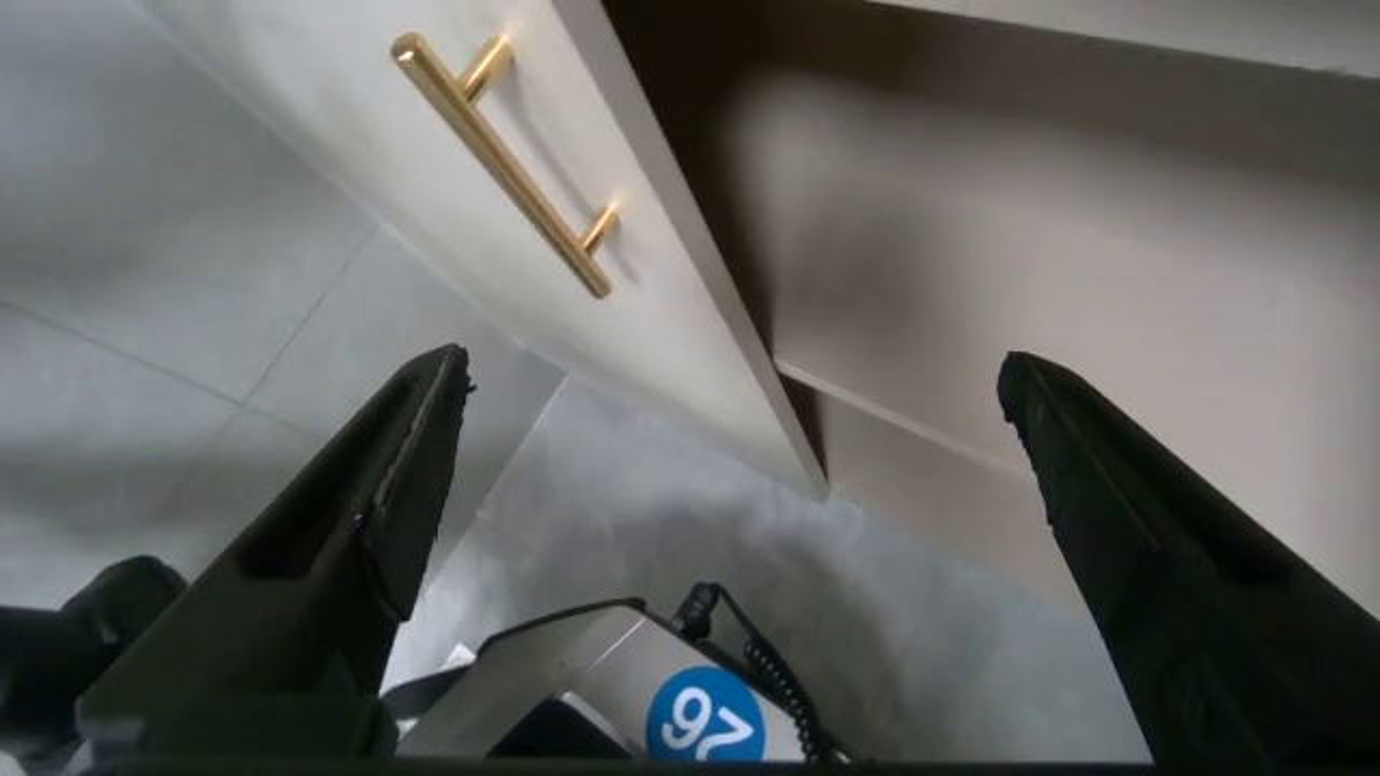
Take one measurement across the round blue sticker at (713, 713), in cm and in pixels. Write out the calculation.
True span ≈ 9.0 cm
Edge pixels: (650, 713), (760, 713)
Span in pixels = 760 - 650 = 110 px
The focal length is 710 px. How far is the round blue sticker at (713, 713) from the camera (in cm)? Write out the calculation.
Distance = focal length × true span / span in pixels = 710 × 9.0 / 110 = 58.1 cm
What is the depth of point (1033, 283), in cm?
40.3
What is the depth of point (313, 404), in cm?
66.9
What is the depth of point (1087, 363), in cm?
38.3
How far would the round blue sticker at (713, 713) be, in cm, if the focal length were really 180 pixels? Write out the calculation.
Distance = focal length × true span / span in pixels = 180 × 9.0 / 110 = 14.7 cm
